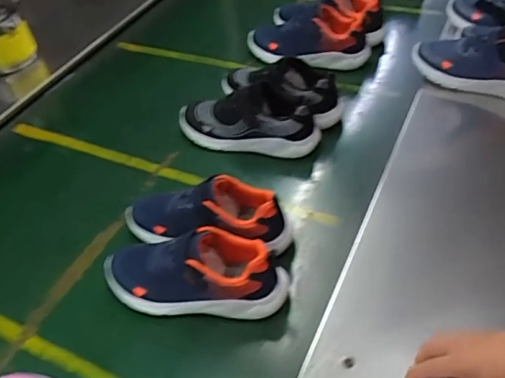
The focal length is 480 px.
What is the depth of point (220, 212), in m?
0.66
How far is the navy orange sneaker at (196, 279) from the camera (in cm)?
65.4
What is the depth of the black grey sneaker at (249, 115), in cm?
87.0
